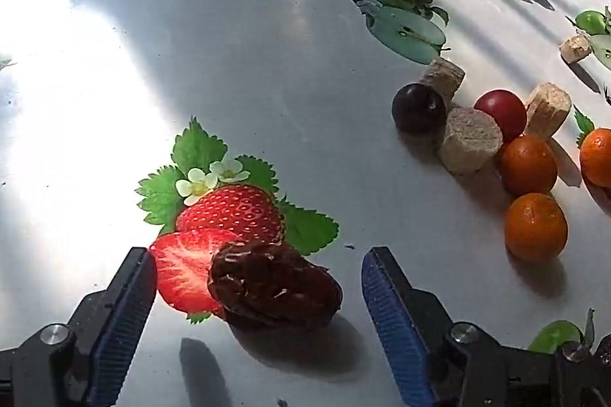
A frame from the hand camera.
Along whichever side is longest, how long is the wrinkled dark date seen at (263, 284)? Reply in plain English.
Estimated 4.2 centimeters.
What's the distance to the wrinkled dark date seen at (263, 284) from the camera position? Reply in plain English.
That's 12.0 centimeters.
